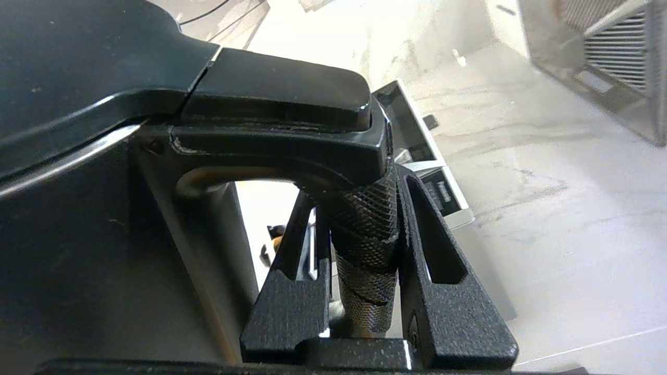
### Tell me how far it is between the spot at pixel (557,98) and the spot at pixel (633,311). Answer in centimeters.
66.9

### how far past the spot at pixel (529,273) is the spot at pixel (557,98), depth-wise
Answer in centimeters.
30.1

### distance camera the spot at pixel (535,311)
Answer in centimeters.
66.4

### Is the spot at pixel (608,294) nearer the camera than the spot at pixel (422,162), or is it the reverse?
spot at pixel (422,162)

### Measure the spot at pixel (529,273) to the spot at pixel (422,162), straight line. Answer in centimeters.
39.4

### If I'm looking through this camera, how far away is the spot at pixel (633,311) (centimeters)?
59.0

